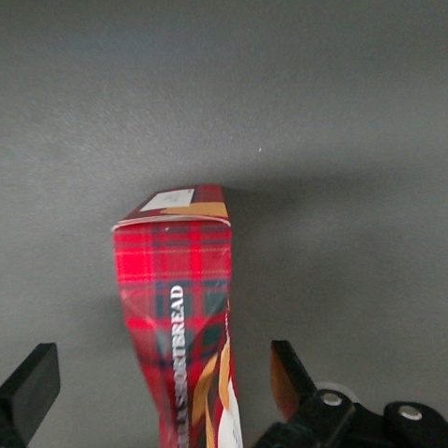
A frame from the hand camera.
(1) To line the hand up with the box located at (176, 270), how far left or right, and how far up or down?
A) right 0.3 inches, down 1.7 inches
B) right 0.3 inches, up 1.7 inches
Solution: B
